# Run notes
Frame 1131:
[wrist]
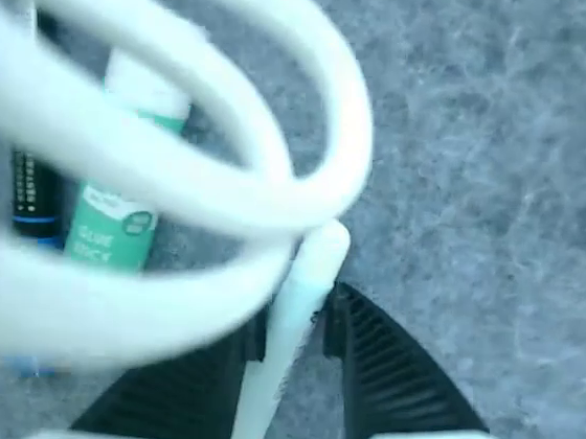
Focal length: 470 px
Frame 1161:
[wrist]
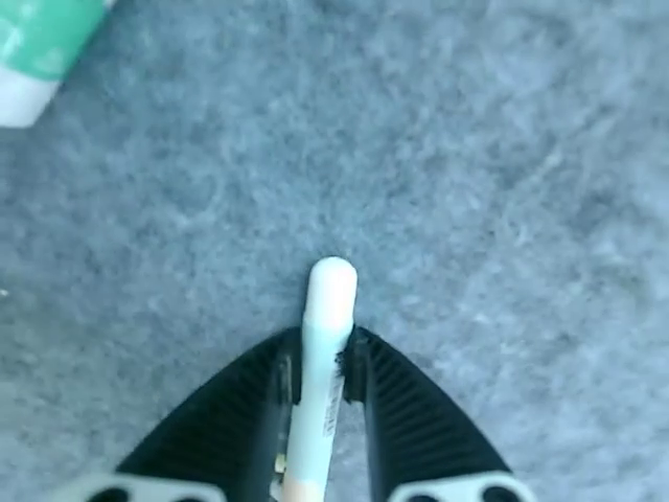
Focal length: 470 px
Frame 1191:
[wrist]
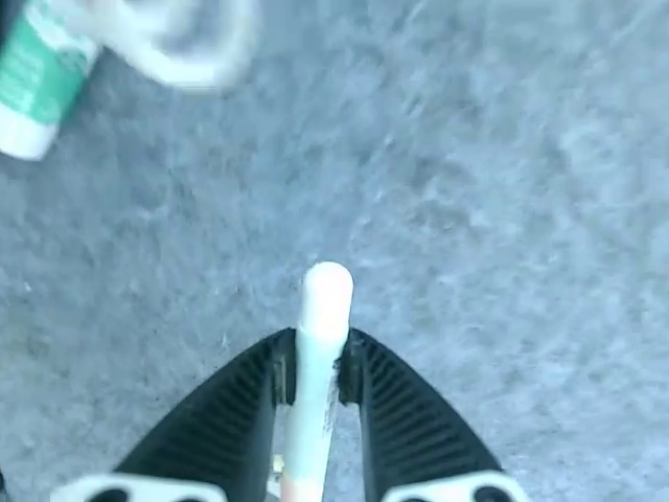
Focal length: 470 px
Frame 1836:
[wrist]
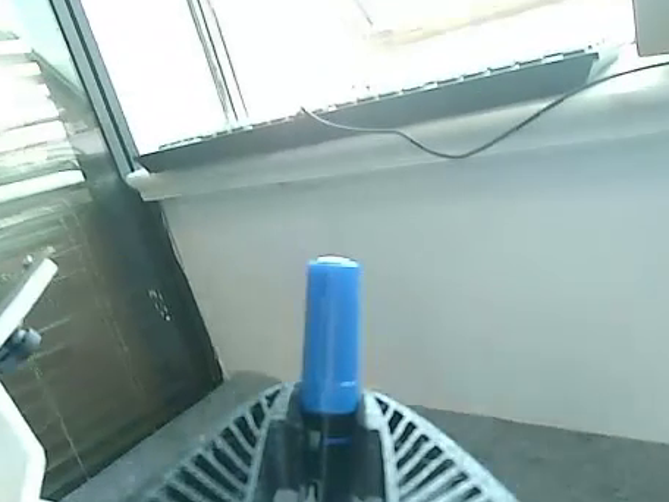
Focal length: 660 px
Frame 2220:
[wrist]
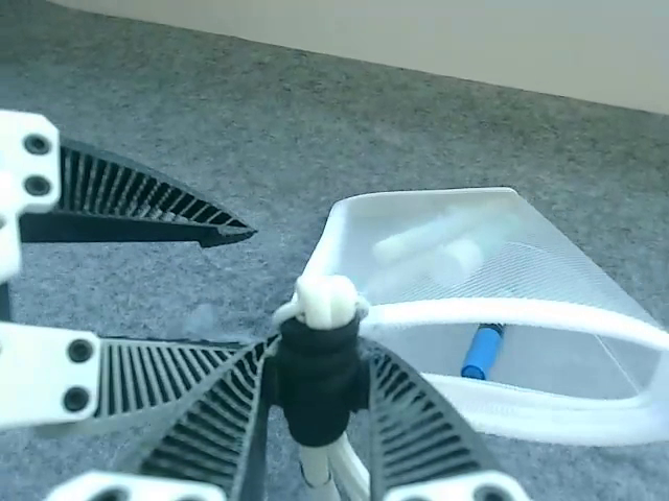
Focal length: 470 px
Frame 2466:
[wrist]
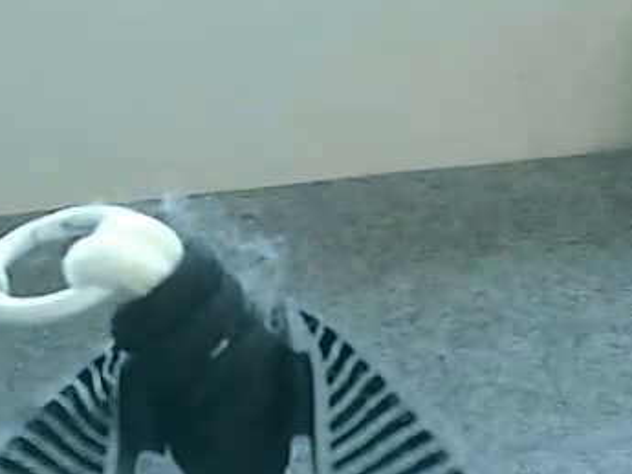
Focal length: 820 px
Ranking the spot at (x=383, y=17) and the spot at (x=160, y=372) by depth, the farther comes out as the spot at (x=383, y=17).
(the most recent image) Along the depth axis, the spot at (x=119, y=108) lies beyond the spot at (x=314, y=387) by 36.5 centimeters.
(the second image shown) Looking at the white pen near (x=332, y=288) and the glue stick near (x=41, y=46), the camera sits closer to the glue stick.
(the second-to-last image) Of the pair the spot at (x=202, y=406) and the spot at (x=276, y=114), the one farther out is the spot at (x=276, y=114).
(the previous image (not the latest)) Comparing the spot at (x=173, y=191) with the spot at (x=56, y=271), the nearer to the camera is the spot at (x=173, y=191).
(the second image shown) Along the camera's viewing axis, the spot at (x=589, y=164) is 10.3 centimeters out.
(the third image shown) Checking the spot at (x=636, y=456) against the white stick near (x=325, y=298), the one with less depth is the white stick near (x=325, y=298).
